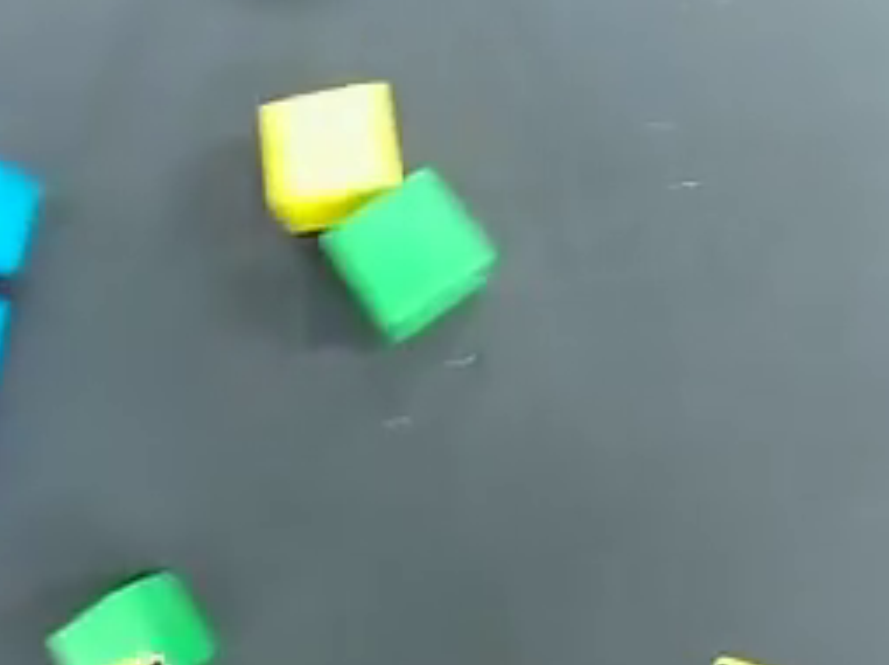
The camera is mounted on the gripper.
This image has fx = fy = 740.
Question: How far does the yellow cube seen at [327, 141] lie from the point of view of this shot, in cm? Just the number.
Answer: 18.4

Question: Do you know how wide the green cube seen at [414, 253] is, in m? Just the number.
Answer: 0.035

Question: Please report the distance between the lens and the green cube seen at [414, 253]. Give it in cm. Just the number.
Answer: 18.1

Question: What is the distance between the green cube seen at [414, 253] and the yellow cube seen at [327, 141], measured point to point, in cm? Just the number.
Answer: 3.9

